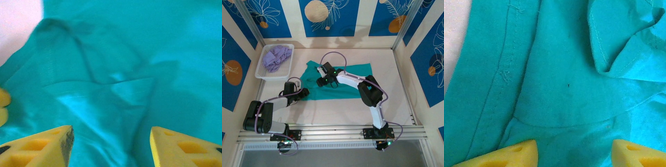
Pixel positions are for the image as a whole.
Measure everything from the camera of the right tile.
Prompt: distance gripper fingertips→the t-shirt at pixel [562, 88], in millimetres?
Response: around 33 mm

